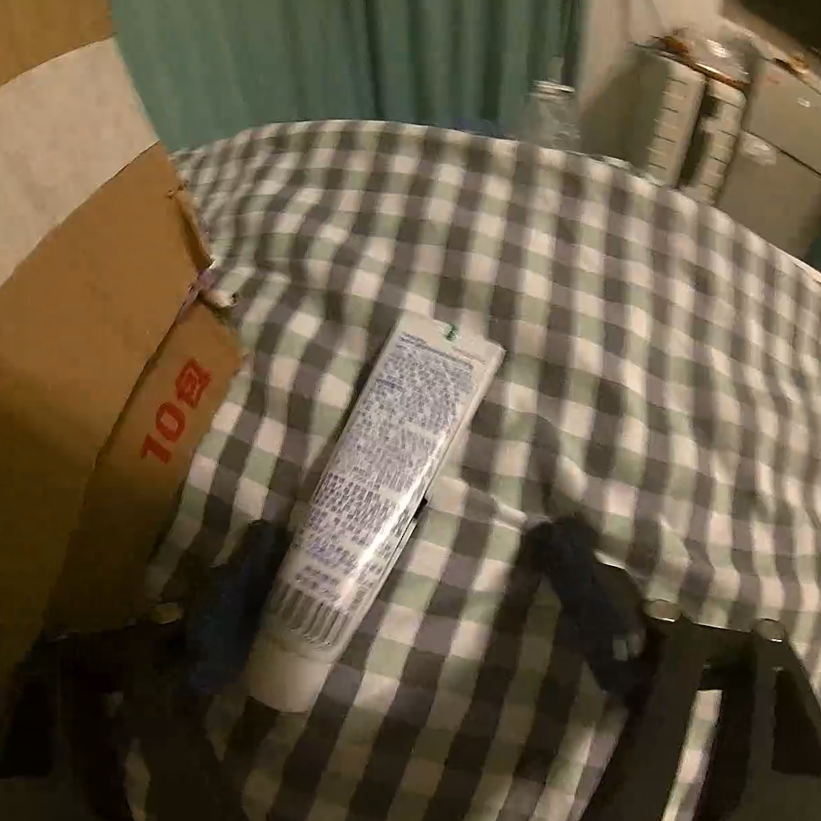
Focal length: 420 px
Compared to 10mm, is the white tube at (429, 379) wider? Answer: Yes
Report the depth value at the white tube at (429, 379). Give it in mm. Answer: 113mm
